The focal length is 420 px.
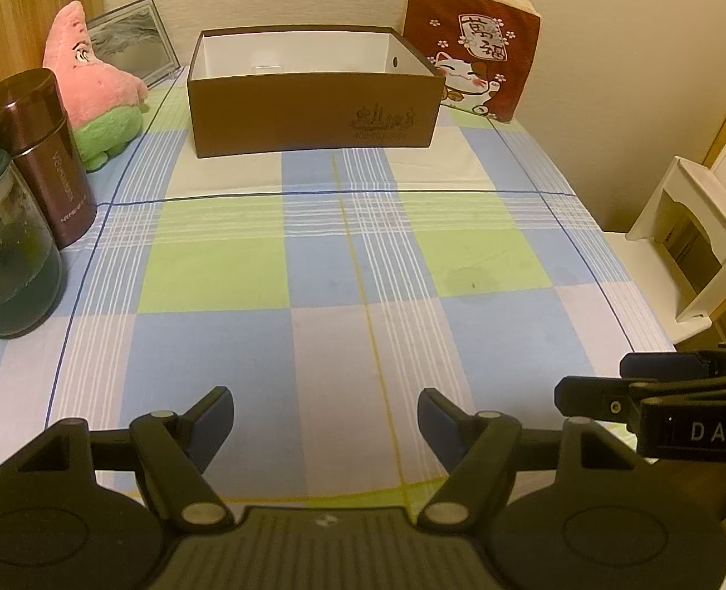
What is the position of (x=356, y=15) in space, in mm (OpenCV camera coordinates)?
(-2, -581, 726)

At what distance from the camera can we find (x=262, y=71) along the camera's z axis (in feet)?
2.174

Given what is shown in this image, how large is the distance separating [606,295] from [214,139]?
547 millimetres

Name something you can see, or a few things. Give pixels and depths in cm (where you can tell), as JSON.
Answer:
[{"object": "pink starfish plush", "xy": [95, 91], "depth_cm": 40.7}, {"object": "dark red metal canister", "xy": [34, 152], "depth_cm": 29.8}, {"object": "open brown box", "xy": [312, 113], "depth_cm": 51.3}, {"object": "white chair", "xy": [705, 225]}, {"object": "red lucky-cat cushion", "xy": [476, 58], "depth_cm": 62.7}]

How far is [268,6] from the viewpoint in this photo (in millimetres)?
673

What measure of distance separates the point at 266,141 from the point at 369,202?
0.562 feet

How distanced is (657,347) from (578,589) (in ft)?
1.643

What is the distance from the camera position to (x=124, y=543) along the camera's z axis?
4.7cm

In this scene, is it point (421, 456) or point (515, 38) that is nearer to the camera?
point (421, 456)

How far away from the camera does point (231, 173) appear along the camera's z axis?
1.665 feet

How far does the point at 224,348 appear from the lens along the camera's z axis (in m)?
0.347

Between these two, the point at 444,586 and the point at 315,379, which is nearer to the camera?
the point at 444,586

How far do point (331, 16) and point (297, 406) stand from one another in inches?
30.44

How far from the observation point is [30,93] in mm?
268

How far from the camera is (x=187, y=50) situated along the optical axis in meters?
0.702

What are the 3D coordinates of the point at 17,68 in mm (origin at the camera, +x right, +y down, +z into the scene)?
(-434, -296, 330)

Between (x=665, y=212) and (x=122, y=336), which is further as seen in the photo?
(x=665, y=212)

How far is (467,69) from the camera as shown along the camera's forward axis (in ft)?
2.123
